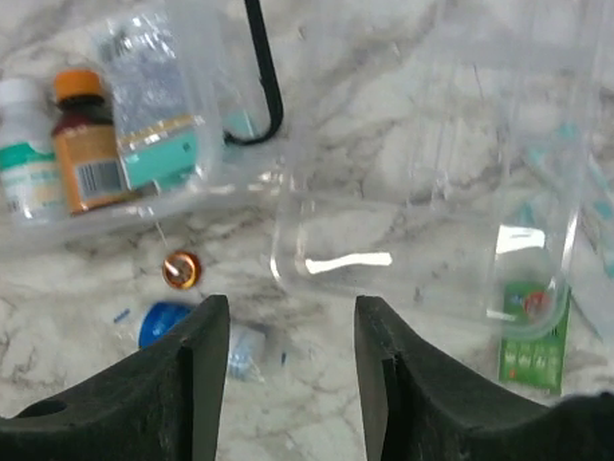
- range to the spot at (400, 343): 10.4 cm.
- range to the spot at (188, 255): 35.3 cm.
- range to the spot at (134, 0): 35.8 cm.
